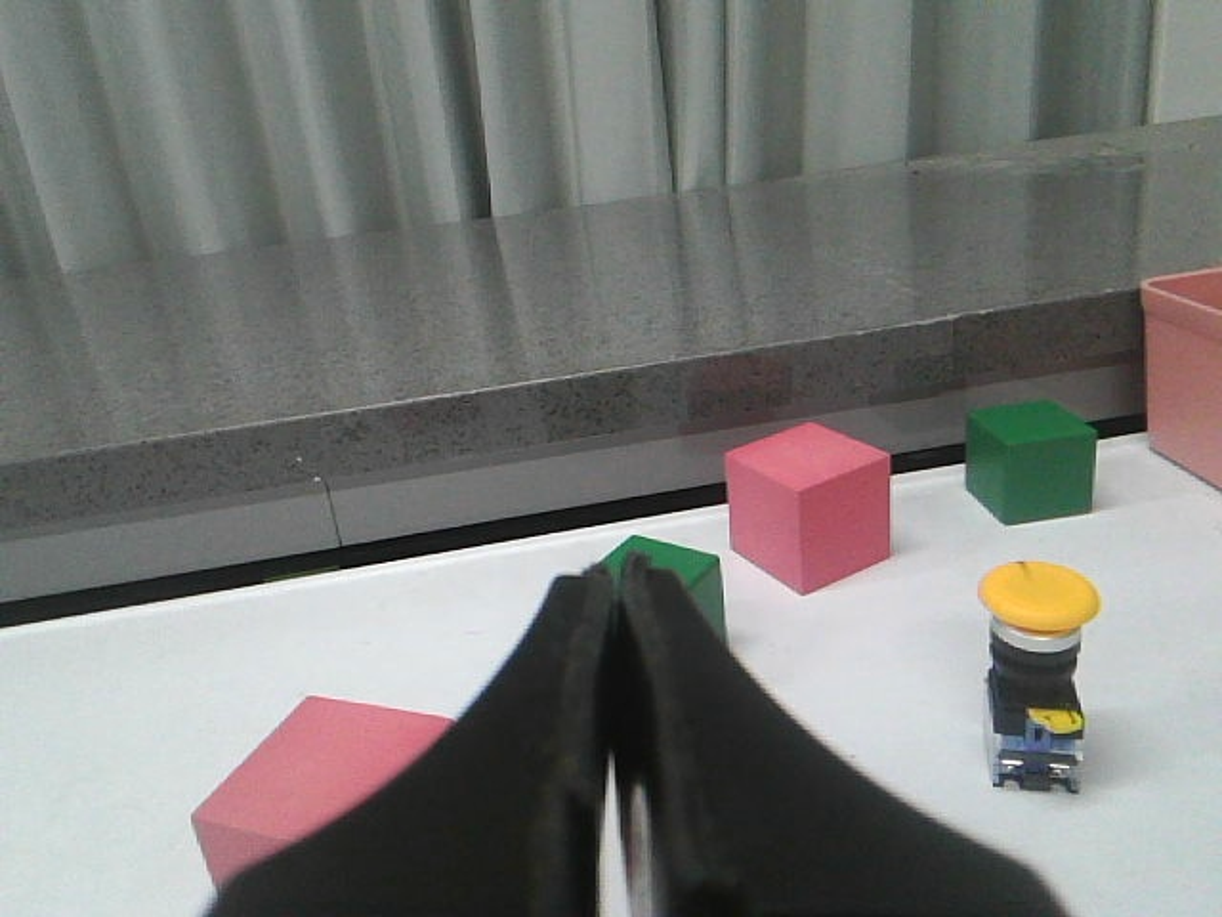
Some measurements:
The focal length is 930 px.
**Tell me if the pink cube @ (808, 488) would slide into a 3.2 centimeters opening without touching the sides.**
no

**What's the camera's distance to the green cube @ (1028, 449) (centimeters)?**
about 49.1 centimeters

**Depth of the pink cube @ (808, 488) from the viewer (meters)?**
about 0.449 meters

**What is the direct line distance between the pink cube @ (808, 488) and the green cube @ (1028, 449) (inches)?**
about 5.1 inches

